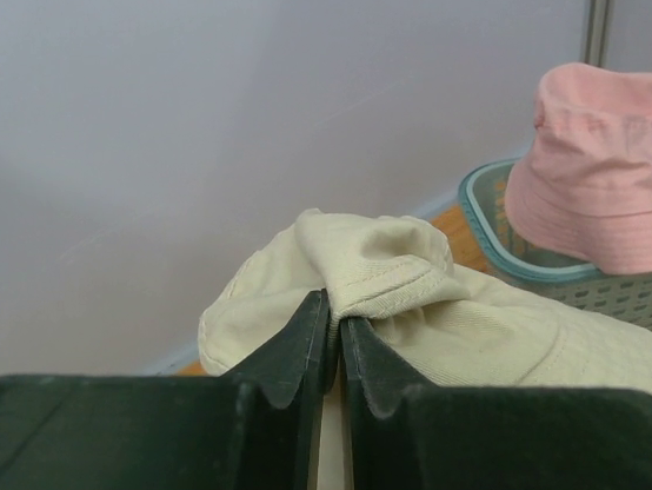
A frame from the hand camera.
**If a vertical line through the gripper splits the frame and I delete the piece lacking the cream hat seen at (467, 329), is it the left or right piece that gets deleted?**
left

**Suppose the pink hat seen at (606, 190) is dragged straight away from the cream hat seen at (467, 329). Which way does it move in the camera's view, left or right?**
right

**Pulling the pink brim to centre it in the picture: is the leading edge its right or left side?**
left

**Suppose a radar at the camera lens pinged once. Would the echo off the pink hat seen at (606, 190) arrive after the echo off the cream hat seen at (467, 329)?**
yes

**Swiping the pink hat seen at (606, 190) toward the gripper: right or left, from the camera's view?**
left

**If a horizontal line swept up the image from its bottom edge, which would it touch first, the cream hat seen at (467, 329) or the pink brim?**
the cream hat

